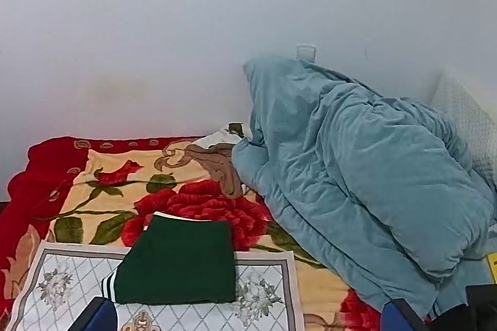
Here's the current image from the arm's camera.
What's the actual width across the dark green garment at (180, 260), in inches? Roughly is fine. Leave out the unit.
13
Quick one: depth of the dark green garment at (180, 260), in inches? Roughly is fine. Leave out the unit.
36
